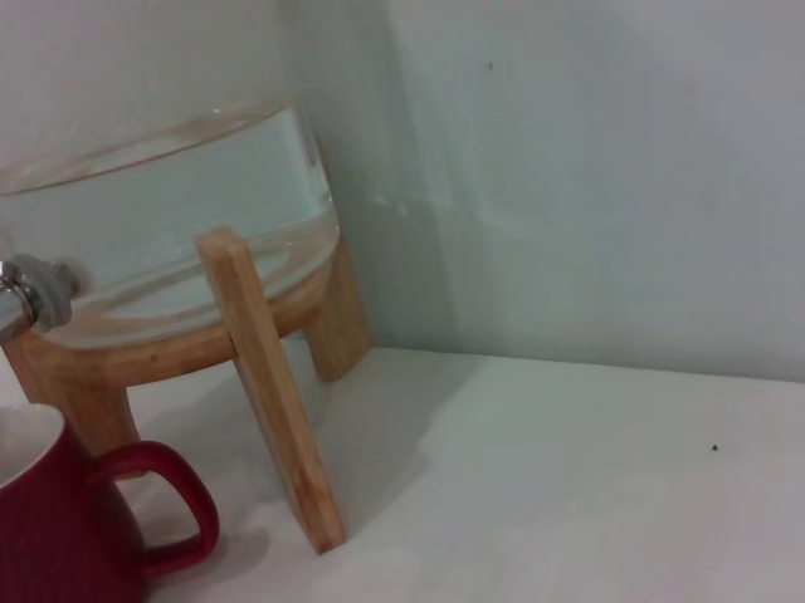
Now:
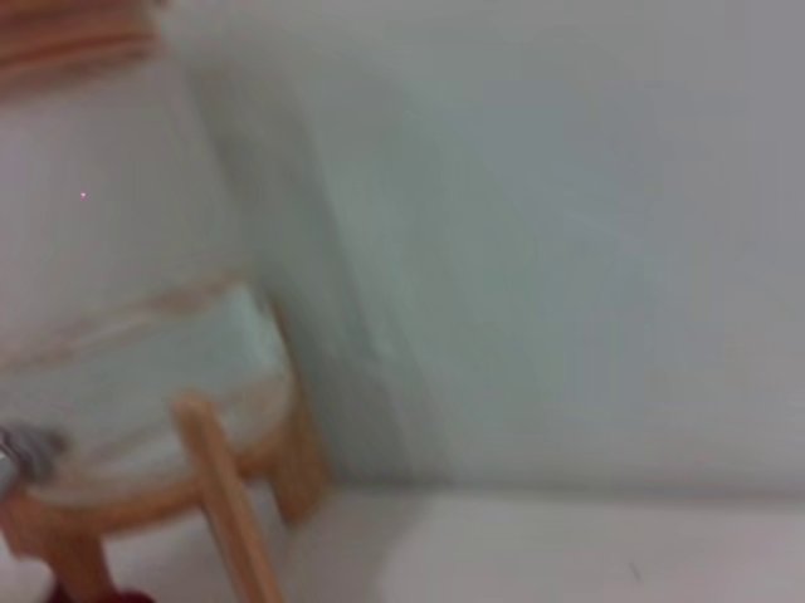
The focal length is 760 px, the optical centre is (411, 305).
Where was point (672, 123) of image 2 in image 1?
out of view
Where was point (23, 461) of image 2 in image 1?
[29, 298]
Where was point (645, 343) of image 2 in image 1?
[758, 204]
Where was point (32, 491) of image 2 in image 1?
[41, 332]
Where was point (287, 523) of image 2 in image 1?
[324, 379]
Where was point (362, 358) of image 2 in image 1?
[414, 208]
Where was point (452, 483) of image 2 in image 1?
[504, 350]
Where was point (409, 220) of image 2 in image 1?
[482, 41]
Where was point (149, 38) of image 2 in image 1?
out of view
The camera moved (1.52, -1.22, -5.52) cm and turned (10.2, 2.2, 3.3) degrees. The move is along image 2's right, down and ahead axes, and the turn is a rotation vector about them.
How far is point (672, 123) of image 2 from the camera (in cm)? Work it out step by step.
Match in image 1: out of view, so can't triangulate
Estimated depth ≈ 36.2 cm
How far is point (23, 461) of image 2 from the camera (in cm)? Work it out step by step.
Match in image 1: (29, 298)
Lens distortion: small
Without the rotation = (29, 298) rotated by (-10.2, -2.2, -3.3) degrees = (-11, 460)
Parallax in x = -11 − 23 = -34 px
Pixels from centre = -11 − 411 = -422 px
Depth = (focal length × move right − pixels from centre × move ahead) ÷ parallax = (760 × 1.52 − (-422) × (-5.52)) ÷ (-34) = (1155.2 − 2329.44) ÷ (-34) = -1174.24 ÷ (-34) = 34.5 cm
